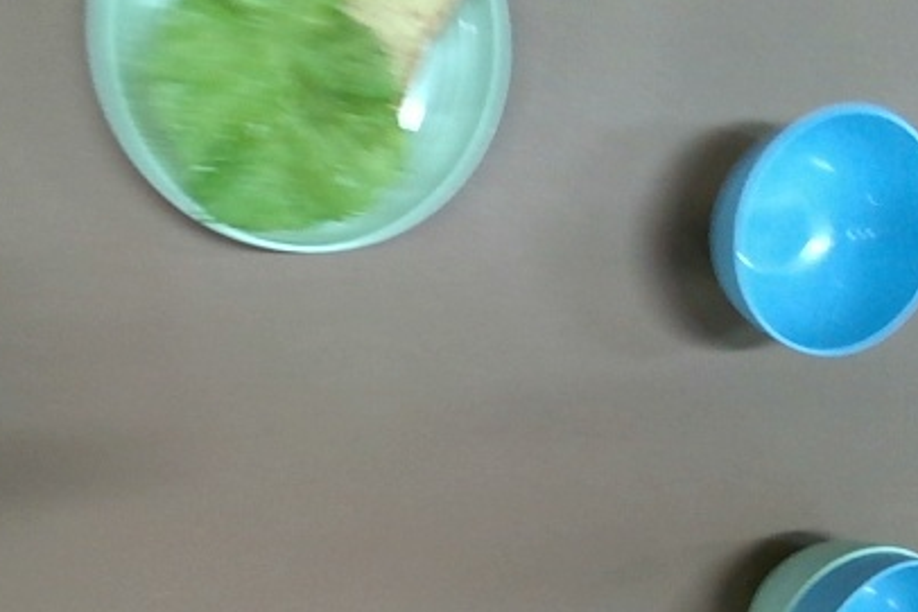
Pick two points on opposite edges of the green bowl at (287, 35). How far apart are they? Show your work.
Physical size ≈ 21.2 cm
Opposite edges: (87, 35), (509, 35)
Apparent size = 509 - 87 = 422 px
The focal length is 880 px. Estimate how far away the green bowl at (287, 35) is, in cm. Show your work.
Distance from the camera = focal length * physical size / apparent size = 880 * 21.2 / 422 = 44.2 cm
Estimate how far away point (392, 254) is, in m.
0.472
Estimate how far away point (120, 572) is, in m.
0.474
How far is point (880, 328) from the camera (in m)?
0.487
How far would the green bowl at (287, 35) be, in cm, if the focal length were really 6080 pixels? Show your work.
Distance from the camera = focal length * physical size / apparent size = 6080 * 21.2 / 422 = 305.4 cm
